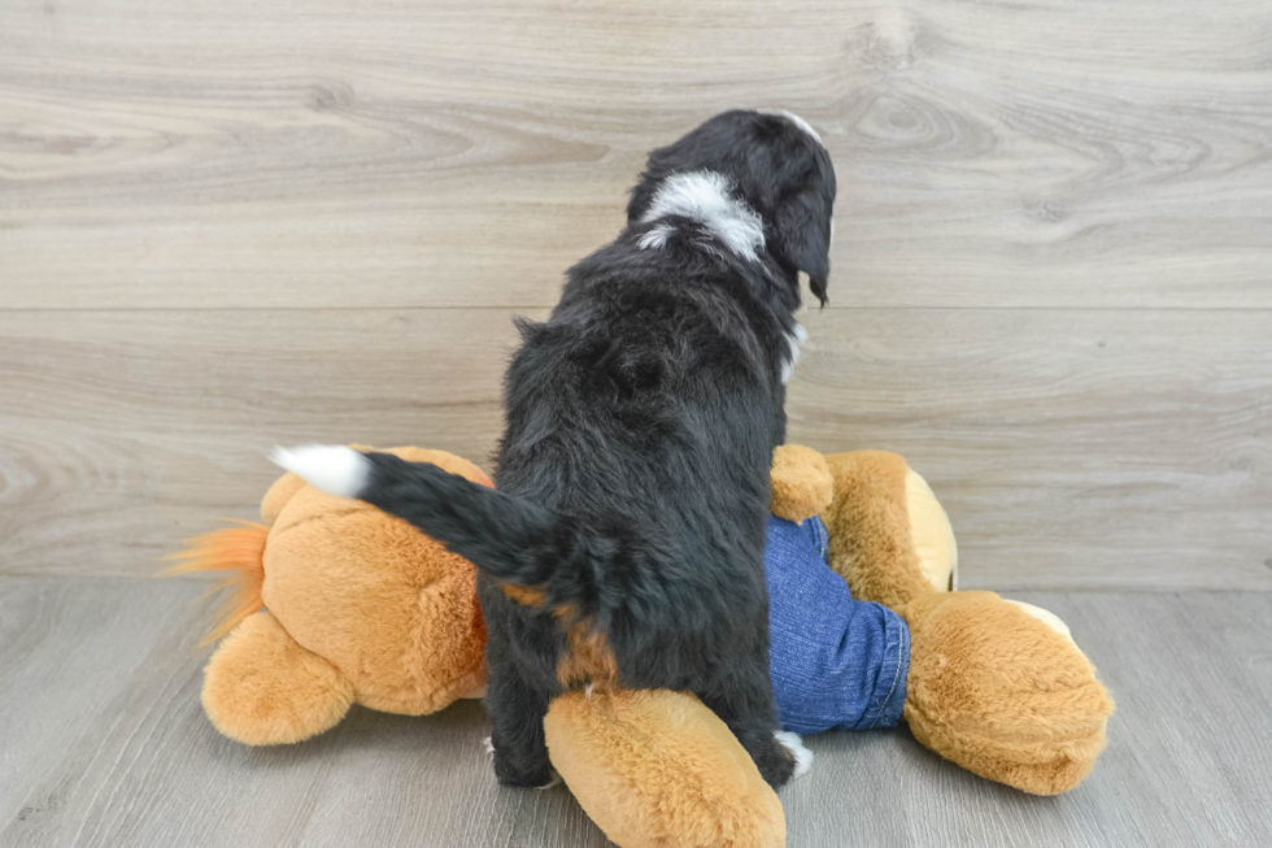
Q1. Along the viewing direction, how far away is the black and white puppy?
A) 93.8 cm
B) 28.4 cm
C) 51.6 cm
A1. C

